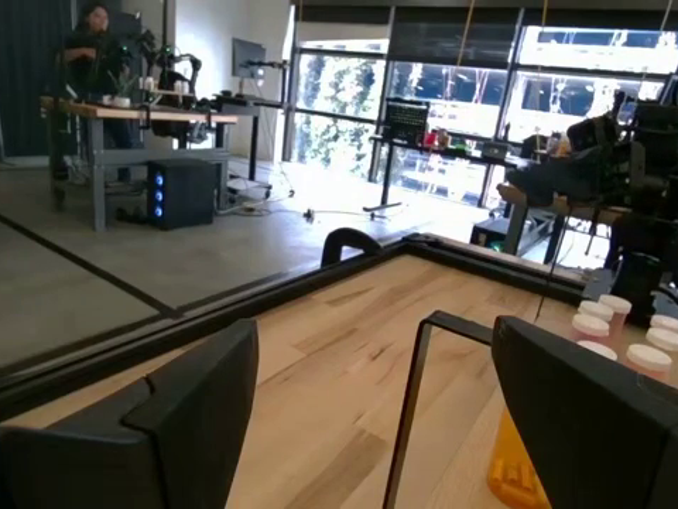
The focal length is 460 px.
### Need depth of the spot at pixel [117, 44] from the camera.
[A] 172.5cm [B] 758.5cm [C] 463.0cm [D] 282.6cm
[D] 282.6cm

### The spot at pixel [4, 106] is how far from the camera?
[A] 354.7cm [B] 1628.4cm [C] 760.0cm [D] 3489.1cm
[A] 354.7cm

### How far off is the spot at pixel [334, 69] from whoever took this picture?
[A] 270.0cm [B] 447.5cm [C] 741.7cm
[B] 447.5cm

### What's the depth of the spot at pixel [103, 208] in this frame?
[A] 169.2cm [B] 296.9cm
[B] 296.9cm

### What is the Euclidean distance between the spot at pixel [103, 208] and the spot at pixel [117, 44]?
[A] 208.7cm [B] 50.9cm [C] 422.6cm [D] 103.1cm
[D] 103.1cm

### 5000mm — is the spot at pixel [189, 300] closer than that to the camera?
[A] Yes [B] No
[A] Yes

